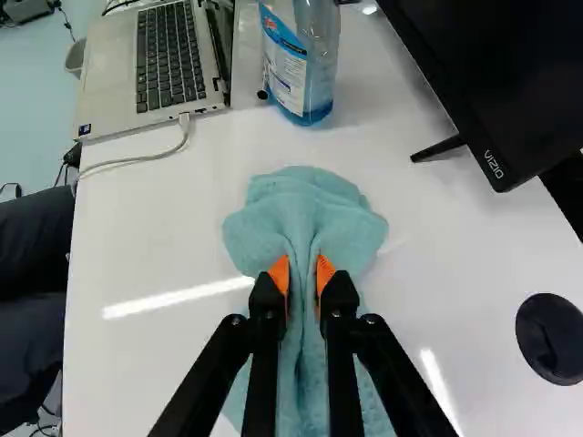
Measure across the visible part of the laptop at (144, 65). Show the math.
True size ~ 25.0 cm
Edge pixels: (80, 80), (231, 45)
Apparent size = sqrt((231 - 80)**2 + (80 - 45)**2) = 155 px
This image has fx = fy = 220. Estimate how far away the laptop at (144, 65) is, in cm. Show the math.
Distance from the camera = focal length * true size / apparent size = 220 * 25.0 / 155 = 35.5 cm
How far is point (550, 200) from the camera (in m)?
0.270
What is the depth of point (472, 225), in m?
0.261
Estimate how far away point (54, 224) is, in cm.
49.4
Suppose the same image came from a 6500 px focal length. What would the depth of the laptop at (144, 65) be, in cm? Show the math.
Distance from the camera = focal length * true size / apparent size = 6500 * 25.0 / 155 = 1048.4 cm
